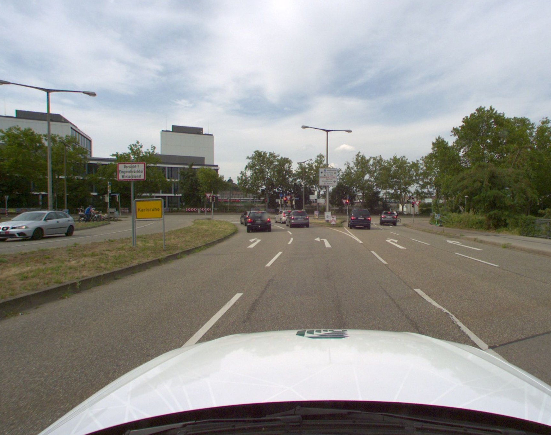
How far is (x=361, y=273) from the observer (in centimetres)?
738

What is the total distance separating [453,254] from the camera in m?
10.4

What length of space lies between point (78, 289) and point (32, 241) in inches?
450

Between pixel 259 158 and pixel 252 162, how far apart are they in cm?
296

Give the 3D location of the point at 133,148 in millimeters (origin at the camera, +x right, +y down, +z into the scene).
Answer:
(-23504, -11570, 56368)

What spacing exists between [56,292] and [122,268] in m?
1.86

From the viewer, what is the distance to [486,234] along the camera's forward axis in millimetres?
17674

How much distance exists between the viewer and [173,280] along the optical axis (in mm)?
7303

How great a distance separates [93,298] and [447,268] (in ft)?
26.1

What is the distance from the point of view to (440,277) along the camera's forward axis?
6.78 m

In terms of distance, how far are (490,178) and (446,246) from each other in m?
11.7

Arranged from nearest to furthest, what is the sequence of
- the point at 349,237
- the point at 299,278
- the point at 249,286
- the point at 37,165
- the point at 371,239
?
the point at 249,286 < the point at 299,278 < the point at 371,239 < the point at 349,237 < the point at 37,165

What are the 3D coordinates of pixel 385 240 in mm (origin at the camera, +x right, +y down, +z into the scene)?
(5756, 1192, 15543)

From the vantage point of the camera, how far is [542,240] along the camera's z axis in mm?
13930

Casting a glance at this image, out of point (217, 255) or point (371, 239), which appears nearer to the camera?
point (217, 255)

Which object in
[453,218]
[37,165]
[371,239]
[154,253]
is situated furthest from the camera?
[37,165]

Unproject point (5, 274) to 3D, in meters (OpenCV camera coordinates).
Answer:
(-5.07, 1.07, 6.75)

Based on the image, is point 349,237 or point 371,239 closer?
point 371,239

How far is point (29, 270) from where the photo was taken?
7.15m

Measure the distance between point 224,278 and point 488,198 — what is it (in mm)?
21222

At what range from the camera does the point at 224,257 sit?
1056 cm

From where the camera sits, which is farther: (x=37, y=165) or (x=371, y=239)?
(x=37, y=165)

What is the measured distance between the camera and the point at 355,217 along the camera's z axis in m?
25.0
